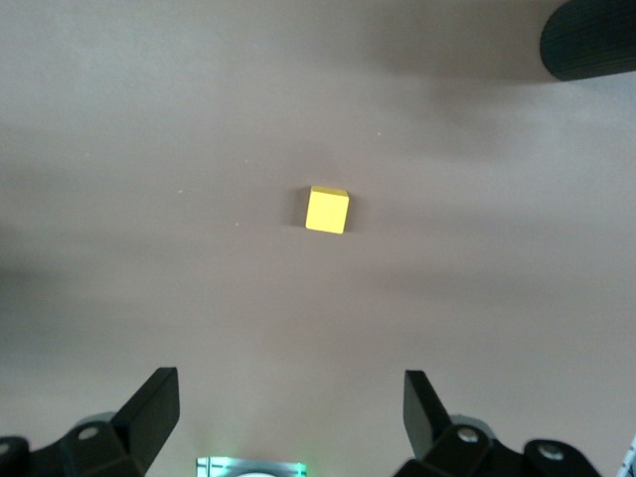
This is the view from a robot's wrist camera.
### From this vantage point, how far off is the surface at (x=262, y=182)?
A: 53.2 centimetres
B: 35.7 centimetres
A

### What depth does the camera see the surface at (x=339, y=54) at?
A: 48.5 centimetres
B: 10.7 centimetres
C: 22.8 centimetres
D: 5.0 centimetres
A

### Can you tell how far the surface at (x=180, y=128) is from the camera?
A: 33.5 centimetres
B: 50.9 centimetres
B

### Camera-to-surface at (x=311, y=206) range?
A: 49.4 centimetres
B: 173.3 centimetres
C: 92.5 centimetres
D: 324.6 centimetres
A

